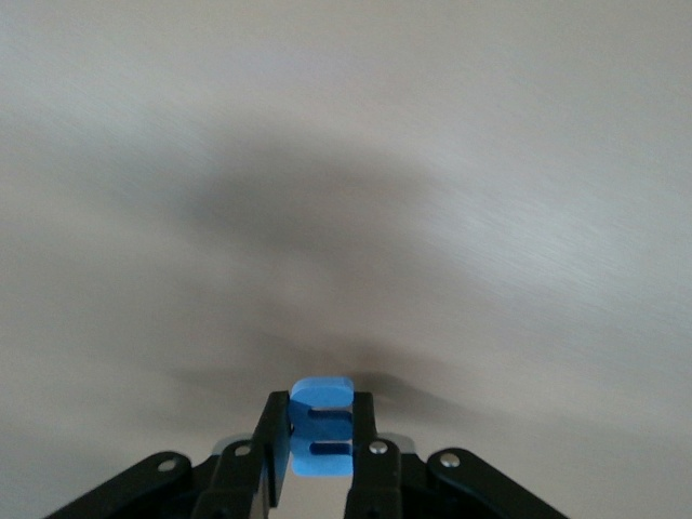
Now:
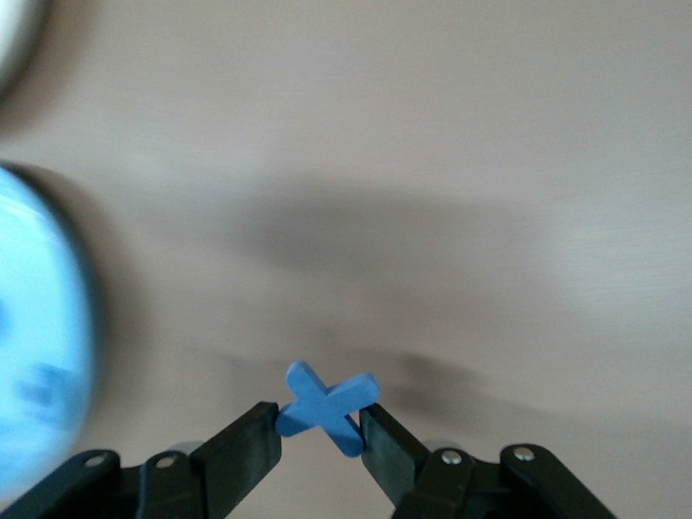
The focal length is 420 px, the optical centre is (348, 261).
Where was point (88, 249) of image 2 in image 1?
out of view
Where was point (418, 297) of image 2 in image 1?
[128, 213]
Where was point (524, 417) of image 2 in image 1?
[231, 339]
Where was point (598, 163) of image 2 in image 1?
[301, 75]
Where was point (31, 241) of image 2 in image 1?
out of view
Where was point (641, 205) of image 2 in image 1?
[340, 123]
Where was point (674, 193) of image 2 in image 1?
[369, 111]
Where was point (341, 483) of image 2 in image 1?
[57, 410]
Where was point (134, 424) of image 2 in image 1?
out of view
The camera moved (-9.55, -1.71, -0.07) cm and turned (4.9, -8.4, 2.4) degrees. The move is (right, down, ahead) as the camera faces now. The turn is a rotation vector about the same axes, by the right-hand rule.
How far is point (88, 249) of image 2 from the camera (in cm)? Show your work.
In image 1: out of view, so can't triangulate
Depth ≈ 22.6 cm
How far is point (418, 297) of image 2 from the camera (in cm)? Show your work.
In image 1: (128, 213)
Lens distortion: small
Without the rotation = (128, 213) rotated by (-4.9, 8.4, -2.4) degrees = (201, 258)
Parallax in x = 201 − 418 = -217 px
Pixels from centre = 201 − 348 = -147 px
Depth = (focal length × move right − pixels from centre × move ahead) / parallax = (420 × (-9.55) − (-147) × (-0.07)) / (-217) = (-4011 − 10.29) / (-217) = -4021.29 / (-217) = 18.5 cm
